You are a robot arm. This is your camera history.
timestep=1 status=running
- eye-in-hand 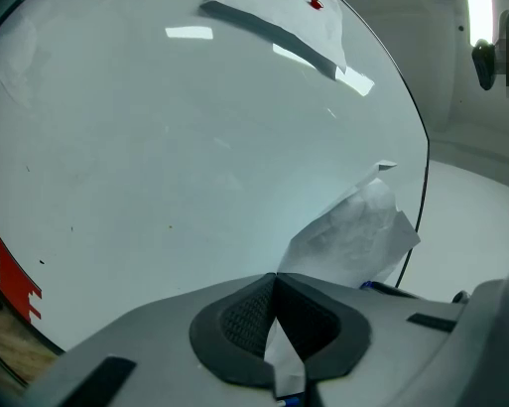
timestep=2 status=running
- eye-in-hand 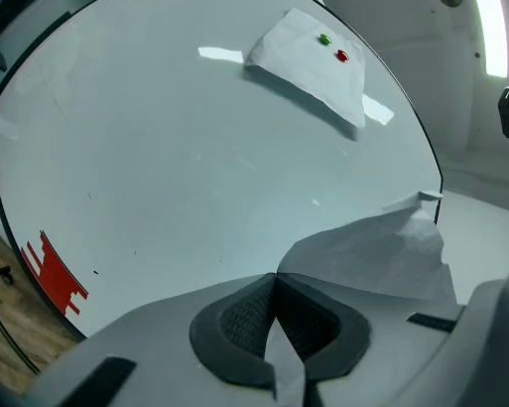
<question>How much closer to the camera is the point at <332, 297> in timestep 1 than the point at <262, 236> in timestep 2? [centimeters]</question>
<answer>9.4 cm</answer>
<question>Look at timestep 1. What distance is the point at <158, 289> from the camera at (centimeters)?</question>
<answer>10.3 cm</answer>
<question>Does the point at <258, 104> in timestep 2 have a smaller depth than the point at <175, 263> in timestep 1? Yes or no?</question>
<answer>no</answer>
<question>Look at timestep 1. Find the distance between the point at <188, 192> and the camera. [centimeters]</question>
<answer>10.9 cm</answer>
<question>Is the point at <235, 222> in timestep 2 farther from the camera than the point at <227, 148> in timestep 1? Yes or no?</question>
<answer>yes</answer>
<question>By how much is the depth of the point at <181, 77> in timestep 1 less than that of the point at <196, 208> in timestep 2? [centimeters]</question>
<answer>4.8 cm</answer>
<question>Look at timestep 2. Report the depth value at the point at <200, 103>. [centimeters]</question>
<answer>14.7 cm</answer>
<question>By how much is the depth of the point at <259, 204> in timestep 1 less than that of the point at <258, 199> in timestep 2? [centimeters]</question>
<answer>3.2 cm</answer>
